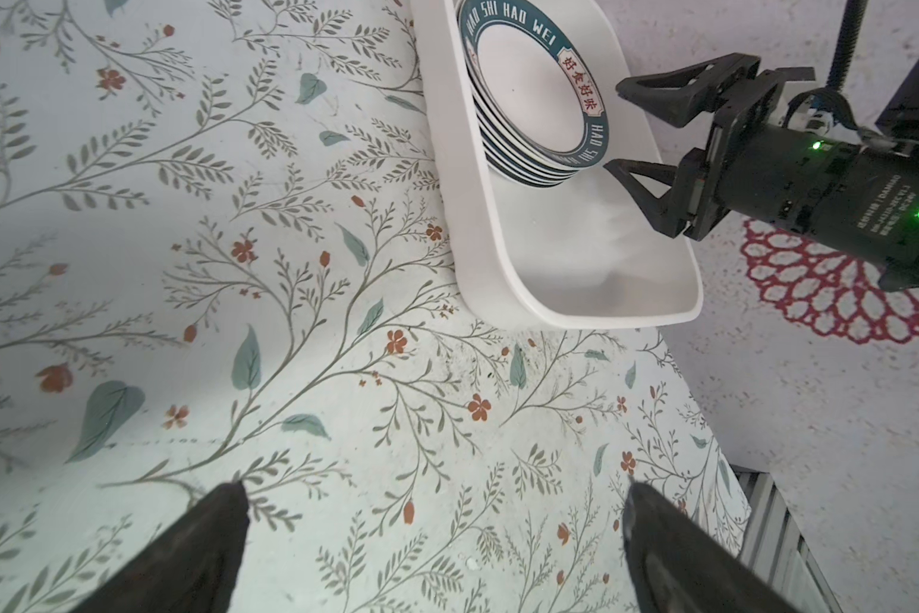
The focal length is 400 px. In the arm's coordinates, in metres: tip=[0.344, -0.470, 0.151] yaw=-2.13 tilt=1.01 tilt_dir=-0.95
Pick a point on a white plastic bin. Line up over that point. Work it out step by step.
White plastic bin: pixel (577, 269)
Where the gripper would land: (294, 487)
Offset right in the image ≈ 0.238 m
Offset up in the image ≈ 0.172 m
Image right, in the arm's axes = (cos(yaw), sin(yaw)) = (cos(-2.13), sin(-2.13)) = (-0.531, -0.848)
Image up, in the arm's axes = (-sin(yaw), cos(yaw)) = (0.848, -0.531)
Move = offset right · image right + offset up · image up = 0.238 · (-0.531, -0.848) + 0.172 · (0.848, -0.531) = (0.019, -0.293) m
Target = tip + move = (0.344, -0.470) + (0.019, -0.293) = (0.363, -0.763) m
Length of the move = √(0.019² + (-0.293)²) = 0.294 m
Already lined up (within 0.02 m)? 0.294 ≥ 0.02, so no
